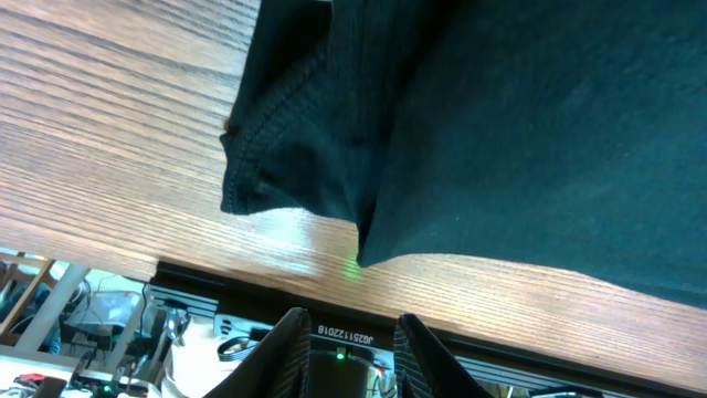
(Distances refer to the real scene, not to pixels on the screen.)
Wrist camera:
Operator: Straight-line distance, the point at (197, 146) to the point at (278, 341)?
Robot: 114 millimeters.
Operator: From the camera's point of view, which is nearer: the point at (476, 315) or the point at (143, 226)?
Robot: The point at (143, 226).
Operator: Checking: how far is the point at (232, 227) from my camera right now?
Robot: 214 millimeters.
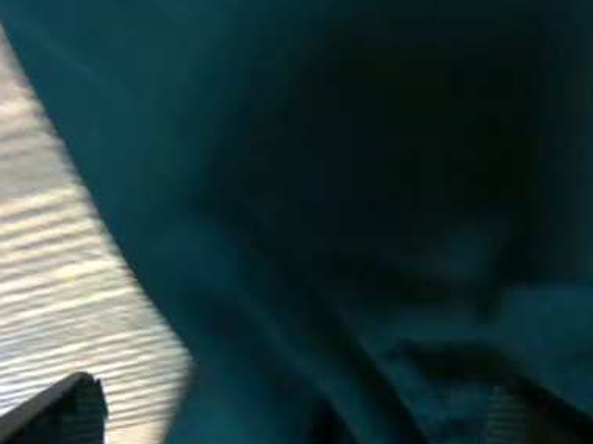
Operator: Straight-line distance, the point at (415, 366) to the point at (354, 149)?
Robot: 59 millimeters.
Operator: From the camera's point of view, which is nearer: the point at (108, 13) or the point at (415, 366)?
Robot: The point at (108, 13).
Operator: Checking: how far is the point at (138, 71) from my camera right now?
Robot: 110 millimeters.
